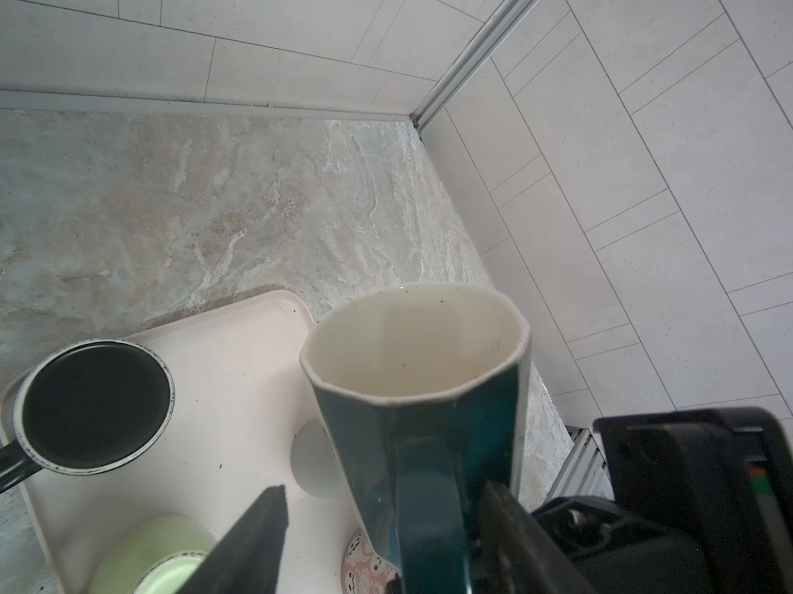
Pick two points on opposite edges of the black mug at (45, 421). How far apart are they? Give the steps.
Physical size ~ 6.0 cm
Edges: (31, 371), (61, 473)
Size in pixels = sqrt((61 - 31)**2 + (473 - 371)**2) = 106 px
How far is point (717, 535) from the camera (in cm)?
7.9
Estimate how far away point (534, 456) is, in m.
0.606
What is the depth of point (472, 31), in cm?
62.4
